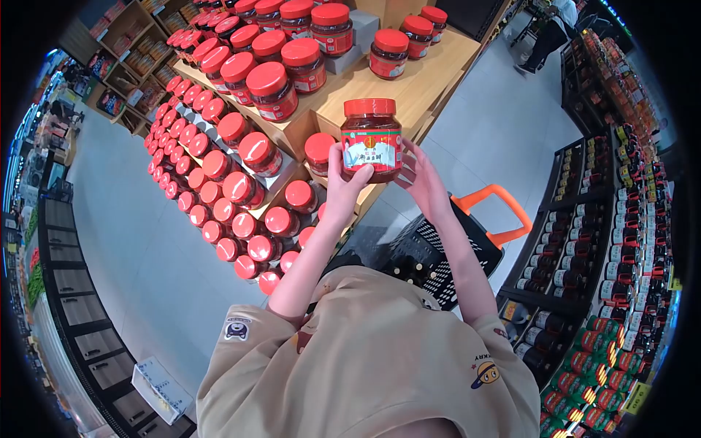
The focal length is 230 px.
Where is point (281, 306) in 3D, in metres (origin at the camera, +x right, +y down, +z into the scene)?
(-0.109, 0.130, 0.345)

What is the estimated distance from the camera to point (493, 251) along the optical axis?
818 mm

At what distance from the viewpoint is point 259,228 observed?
63.9cm

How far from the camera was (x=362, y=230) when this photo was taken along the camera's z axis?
4.686 feet

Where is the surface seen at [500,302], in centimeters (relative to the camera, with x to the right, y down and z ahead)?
(114.5, 56.3, 132.6)

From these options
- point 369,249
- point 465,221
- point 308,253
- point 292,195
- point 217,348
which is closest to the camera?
point 217,348

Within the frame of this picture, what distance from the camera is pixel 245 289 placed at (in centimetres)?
123.7

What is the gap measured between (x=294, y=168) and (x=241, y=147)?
181 millimetres

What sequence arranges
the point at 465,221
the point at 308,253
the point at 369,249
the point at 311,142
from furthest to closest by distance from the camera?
1. the point at 369,249
2. the point at 465,221
3. the point at 311,142
4. the point at 308,253

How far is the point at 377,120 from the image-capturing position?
10.63 inches

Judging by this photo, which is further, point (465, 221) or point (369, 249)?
point (369, 249)

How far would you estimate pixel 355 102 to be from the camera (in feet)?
0.839

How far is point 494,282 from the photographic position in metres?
1.471

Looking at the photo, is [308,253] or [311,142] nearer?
[308,253]

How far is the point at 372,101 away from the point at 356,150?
70 mm

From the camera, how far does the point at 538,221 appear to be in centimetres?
136.3

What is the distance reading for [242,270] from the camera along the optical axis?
0.636m

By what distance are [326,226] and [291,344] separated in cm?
17.0

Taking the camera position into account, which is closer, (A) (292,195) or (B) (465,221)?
(A) (292,195)

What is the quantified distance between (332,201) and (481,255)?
0.869m

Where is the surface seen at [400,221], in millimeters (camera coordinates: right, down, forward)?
(349, -42, 1454)

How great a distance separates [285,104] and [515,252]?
1.938m

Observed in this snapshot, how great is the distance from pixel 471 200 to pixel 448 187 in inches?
31.40
